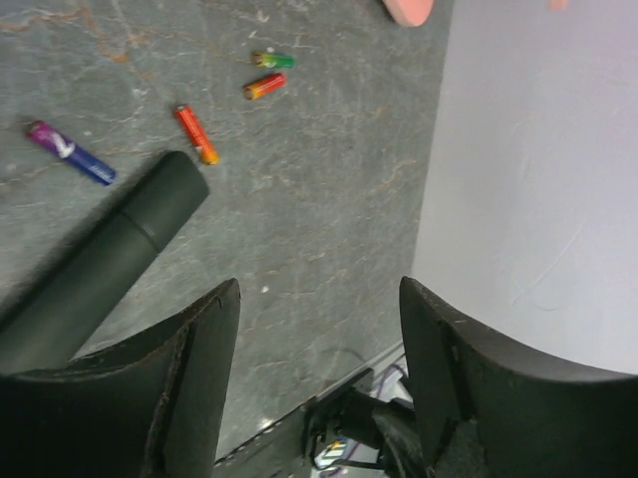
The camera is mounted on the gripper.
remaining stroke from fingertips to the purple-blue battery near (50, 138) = 0.071 meters
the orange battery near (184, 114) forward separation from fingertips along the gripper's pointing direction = 0.136 meters
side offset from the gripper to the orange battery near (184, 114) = Left 0.085 meters
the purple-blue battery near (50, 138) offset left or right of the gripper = Left 0.125 meters
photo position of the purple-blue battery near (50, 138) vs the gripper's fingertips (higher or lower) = Higher
